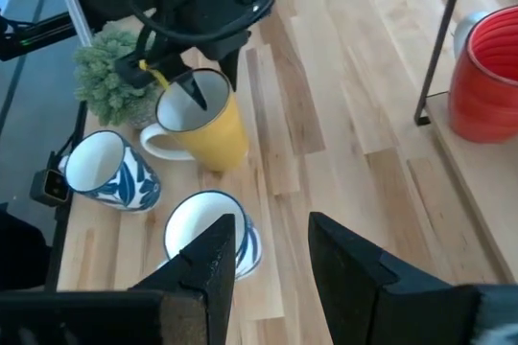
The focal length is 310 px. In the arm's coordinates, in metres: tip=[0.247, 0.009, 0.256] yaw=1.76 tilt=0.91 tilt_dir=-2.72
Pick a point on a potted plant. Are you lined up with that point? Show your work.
Potted plant: at (121, 104)
Where the gripper would land if lowered vertically: (323, 308)
Error right in the image ≈ -0.239 m
Error up in the image ≈ 0.256 m
Image right, in the arm's axes = (cos(yaw), sin(yaw)) = (cos(1.76), sin(1.76)) = (-0.188, 0.982)
Image up, in the arm's axes = (-sin(yaw), cos(yaw)) = (-0.982, -0.188)
Move = error right × image right + error up × image up = -0.239 × (-0.188, 0.982) + 0.256 × (-0.982, -0.188) = (-0.206, -0.283) m
Target = tip + move = (0.247, 0.009) + (-0.206, -0.283) = (0.041, -0.274) m
Distance to move = √((-0.206)² + (-0.283)²) = 0.350 m
Lined up (within 0.02 m)? 0.350 ≥ 0.02, so no
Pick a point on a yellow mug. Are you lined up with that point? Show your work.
Yellow mug: at (209, 132)
Where the gripper would land if lowered vertically: (323, 308)
Error right in the image ≈ -0.096 m
Error up in the image ≈ 0.170 m
Image right, in the arm's axes = (cos(yaw), sin(yaw)) = (cos(1.76), sin(1.76)) = (-0.188, 0.982)
Image up, in the arm's axes = (-sin(yaw), cos(yaw)) = (-0.982, -0.188)
Move = error right × image right + error up × image up = -0.096 × (-0.188, 0.982) + 0.170 × (-0.982, -0.188) = (-0.149, -0.126) m
Target = tip + move = (0.247, 0.009) + (-0.149, -0.126) = (0.098, -0.117) m
Distance to move = √((-0.149)² + (-0.126)²) = 0.195 m
Lined up (within 0.02 m)? 0.195 ≥ 0.02, so no
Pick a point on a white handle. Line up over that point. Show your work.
White handle: at (173, 154)
Where the gripper would land if lowered vertically: (323, 308)
Error right in the image ≈ -0.185 m
Error up in the image ≈ 0.204 m
Image right, in the arm's axes = (cos(yaw), sin(yaw)) = (cos(1.76), sin(1.76)) = (-0.188, 0.982)
Image up, in the arm's axes = (-sin(yaw), cos(yaw)) = (-0.982, -0.188)
Move = error right × image right + error up × image up = -0.185 × (-0.188, 0.982) + 0.204 × (-0.982, -0.188) = (-0.166, -0.220) m
Target = tip + move = (0.247, 0.009) + (-0.166, -0.220) = (0.081, -0.211) m
Distance to move = √((-0.166)² + (-0.220)²) = 0.276 m
Lined up to begin with (within 0.02 m)? 0.276 ≥ 0.02, so no
